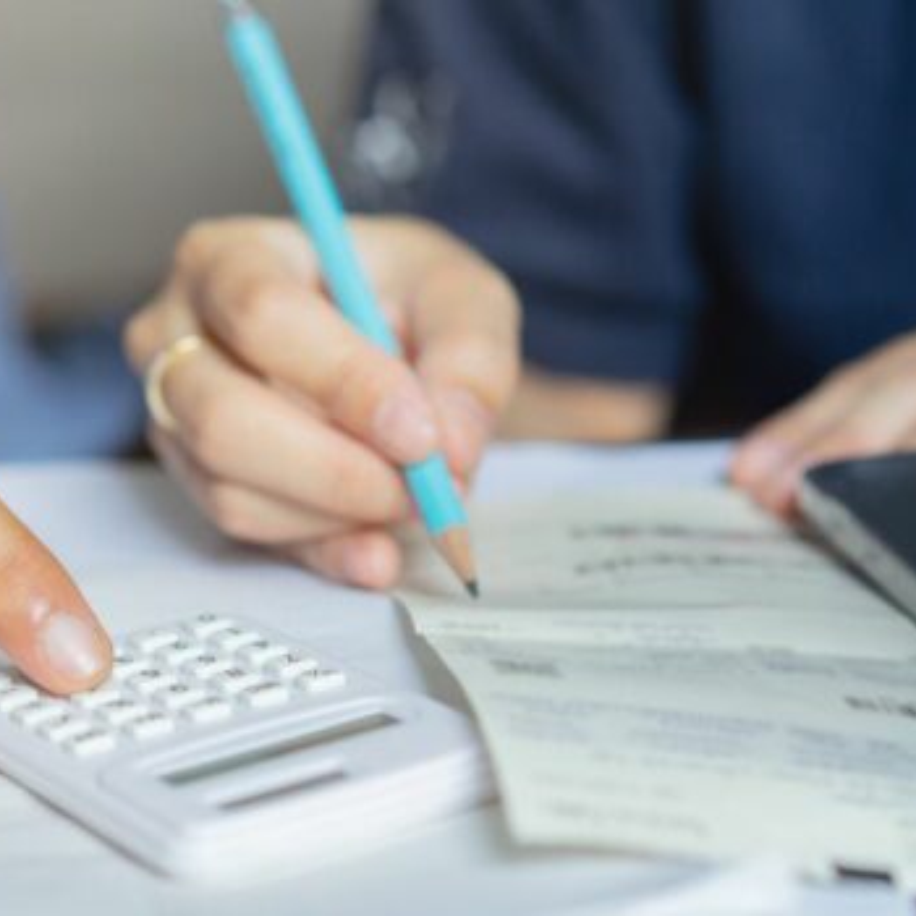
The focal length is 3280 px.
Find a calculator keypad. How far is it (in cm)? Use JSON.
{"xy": [163, 687], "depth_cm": 67.2}
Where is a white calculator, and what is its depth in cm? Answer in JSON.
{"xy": [226, 752], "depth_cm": 63.9}
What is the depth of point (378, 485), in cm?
77.4
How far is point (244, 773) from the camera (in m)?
0.629
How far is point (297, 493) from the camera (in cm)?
78.1
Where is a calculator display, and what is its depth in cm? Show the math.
Position in the image: (278, 749)
Edges: (163, 781), (393, 718)
Apparent size = sqrt((393 - 163)^2 + (781 - 718)^2) = 238 px
Actual size ≈ 4.6 cm
Depth = focal length * actual size / apparent size = 3280 * 4.6 / 238 = 63.4 cm
